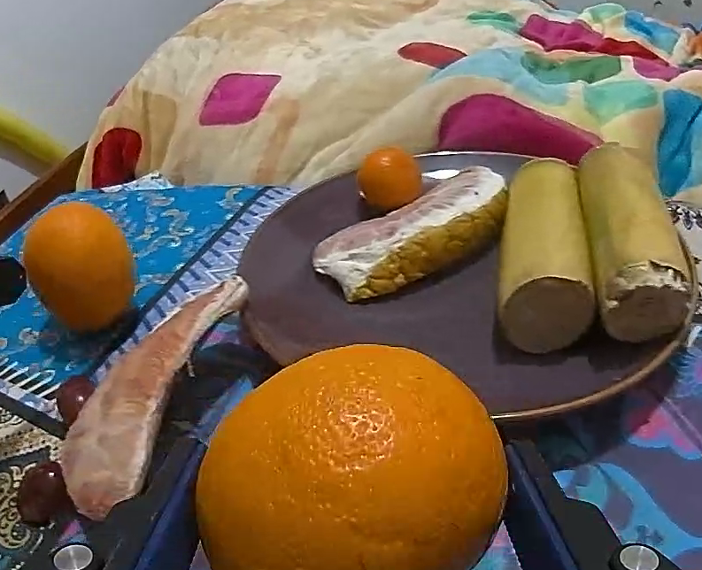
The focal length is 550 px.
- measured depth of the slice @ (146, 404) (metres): 0.17
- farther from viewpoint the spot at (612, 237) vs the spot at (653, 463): spot at (612, 237)
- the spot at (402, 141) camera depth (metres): 0.46
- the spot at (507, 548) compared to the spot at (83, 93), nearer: spot at (507, 548)
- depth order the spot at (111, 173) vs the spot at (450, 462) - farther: spot at (111, 173)
